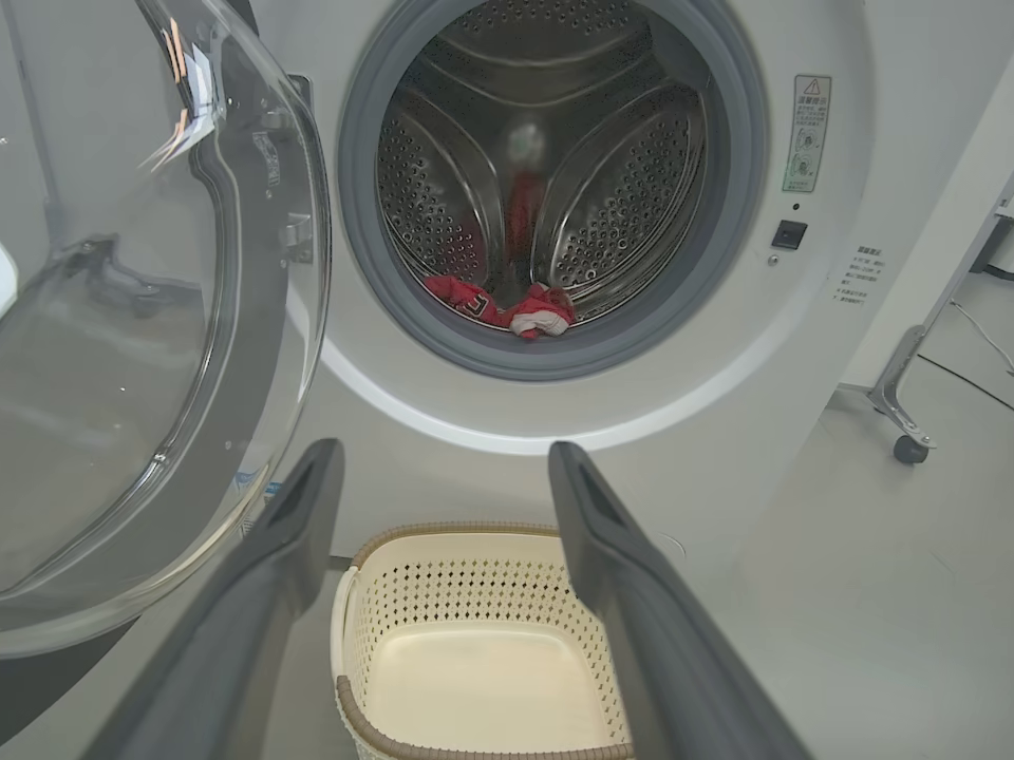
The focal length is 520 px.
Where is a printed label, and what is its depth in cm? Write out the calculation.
Pixel: (809, 86)
Endpoints: (801, 191), (814, 77)
Size in pixels = sqrt((814 - 801)**2 + (191 - 77)**2) = 115 px
Actual size ~ 7.5 cm
Depth = focal length * actual size / size in pixels = 520 * 7.5 / 115 = 33.9 cm
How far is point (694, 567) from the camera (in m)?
0.555
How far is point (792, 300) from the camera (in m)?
0.406
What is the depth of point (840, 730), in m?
0.504
